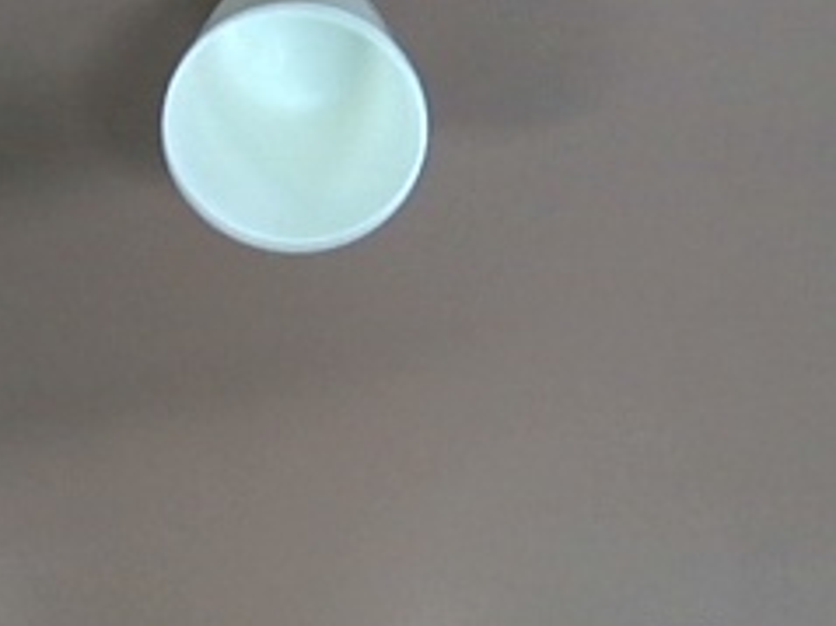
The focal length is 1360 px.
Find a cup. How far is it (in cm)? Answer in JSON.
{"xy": [292, 99], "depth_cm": 46.1}
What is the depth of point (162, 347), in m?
0.512
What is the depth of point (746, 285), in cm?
51.0
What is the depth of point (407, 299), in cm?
50.8
